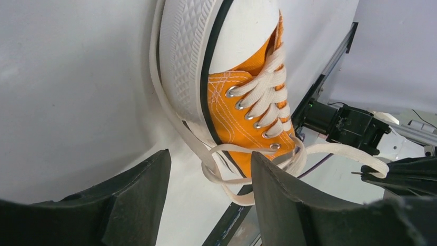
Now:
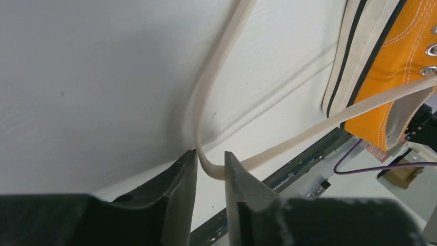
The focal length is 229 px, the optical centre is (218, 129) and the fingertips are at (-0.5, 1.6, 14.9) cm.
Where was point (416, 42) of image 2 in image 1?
[237, 124]
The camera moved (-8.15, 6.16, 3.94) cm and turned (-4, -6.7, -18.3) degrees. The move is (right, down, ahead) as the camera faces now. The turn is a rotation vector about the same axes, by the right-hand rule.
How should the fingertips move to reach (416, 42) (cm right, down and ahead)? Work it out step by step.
In image 1: (237, 124)
Lens distortion: small
Corrected for the turn = (237, 124) rotated by (4, 6.7, 18.3) degrees = (267, 119)
Shift in x = 267 − 416 = -149 px
Pixels from centre = 267 − 218 = 49 px
Depth = (focal length × move right − pixels from centre × move ahead) ÷ shift = (229 × (-8.15) − 49 × 3.94) ÷ (-149) = (-1866.35 − 193.06) ÷ (-149) = -2059.41 ÷ (-149) = 13.8 cm
Right of the camera ≈ 12.1 cm
Down from the camera ≈ -5.3 cm
From the fingertips = (right, down, depth) − fingertips = (12.1, -5.3, 13.8) − (-0.5, 1.6, 14.9) = (12.6, -6.9, -1.1) cm
Between the fingers? no
